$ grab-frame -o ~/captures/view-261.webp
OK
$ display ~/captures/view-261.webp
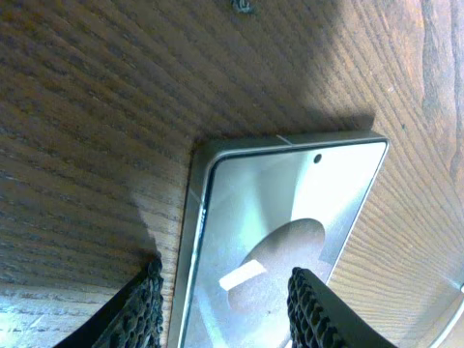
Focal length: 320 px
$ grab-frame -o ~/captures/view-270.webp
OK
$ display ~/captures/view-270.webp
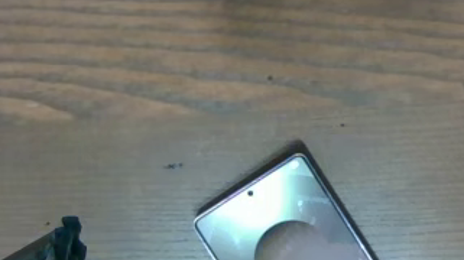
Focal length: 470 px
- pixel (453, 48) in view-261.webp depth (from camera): 13.3 cm.
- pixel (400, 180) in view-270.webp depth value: 27.9 cm.
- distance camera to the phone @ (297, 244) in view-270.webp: 27.9 cm.
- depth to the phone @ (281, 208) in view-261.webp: 10.0 cm.
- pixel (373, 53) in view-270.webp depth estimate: 28.0 cm.
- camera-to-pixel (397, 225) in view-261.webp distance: 19.8 cm.
